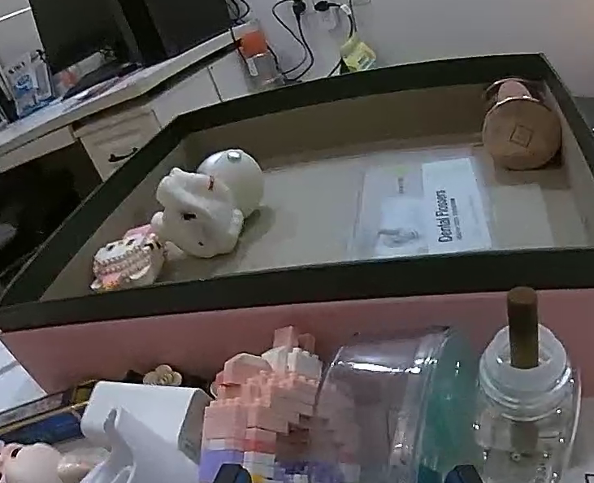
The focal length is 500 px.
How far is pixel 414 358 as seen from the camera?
0.380ft

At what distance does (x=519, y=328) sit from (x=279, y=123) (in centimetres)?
30.1

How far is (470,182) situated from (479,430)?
0.412 ft

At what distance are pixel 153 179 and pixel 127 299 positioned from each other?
0.633 feet

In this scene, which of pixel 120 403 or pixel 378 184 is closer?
pixel 120 403

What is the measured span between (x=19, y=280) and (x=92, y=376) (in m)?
0.072

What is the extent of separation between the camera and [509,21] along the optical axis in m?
1.140

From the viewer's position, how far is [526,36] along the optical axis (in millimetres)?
1137

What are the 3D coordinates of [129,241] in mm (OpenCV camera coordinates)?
(-99, -3, 286)

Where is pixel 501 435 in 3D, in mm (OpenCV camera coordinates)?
(50, 46, 107)

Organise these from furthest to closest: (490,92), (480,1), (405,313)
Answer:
(480,1) > (490,92) > (405,313)

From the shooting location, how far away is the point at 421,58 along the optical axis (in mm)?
1320

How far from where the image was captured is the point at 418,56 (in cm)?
131.7

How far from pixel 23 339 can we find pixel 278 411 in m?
0.162

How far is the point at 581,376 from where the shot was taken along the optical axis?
0.141 m

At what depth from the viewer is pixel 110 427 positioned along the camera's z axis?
123 mm

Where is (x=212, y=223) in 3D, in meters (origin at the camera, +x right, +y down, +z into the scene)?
(-0.046, -0.011, 0.271)

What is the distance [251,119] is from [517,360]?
0.312 m

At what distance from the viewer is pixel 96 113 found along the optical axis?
123.1 cm

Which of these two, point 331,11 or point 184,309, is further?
point 331,11

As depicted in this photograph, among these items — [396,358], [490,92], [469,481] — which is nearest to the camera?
[469,481]

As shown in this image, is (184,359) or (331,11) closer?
(184,359)

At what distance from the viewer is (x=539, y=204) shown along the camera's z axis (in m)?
0.237
